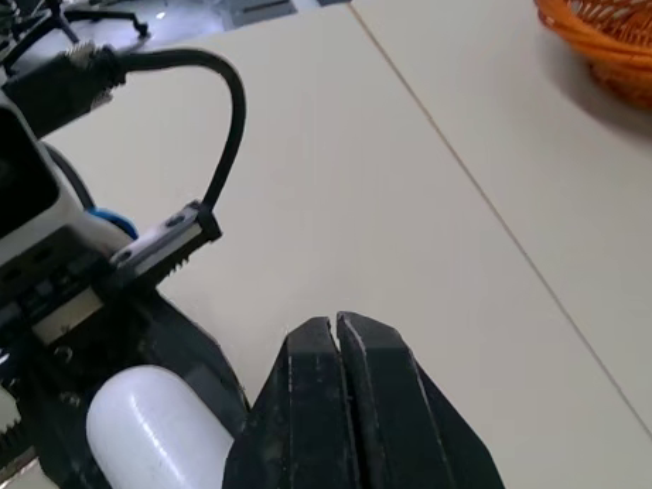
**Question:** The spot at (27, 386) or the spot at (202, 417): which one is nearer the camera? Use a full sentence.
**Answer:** Comparing the spot at (27, 386) with the spot at (202, 417), the nearer to the camera is the spot at (202, 417).

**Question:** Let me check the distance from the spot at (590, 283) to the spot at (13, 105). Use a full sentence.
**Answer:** Taking depth into account, the spot at (590, 283) and the spot at (13, 105) are 32.3 cm apart.

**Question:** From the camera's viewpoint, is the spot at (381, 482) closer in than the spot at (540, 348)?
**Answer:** yes

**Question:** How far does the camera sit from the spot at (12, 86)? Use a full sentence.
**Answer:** The camera sees the spot at (12, 86) at a depth of 13.5 cm.

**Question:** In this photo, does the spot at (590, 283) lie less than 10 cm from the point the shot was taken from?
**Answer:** no

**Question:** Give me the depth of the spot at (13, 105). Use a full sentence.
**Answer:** The range from the camera to the spot at (13, 105) is 12.9 cm.

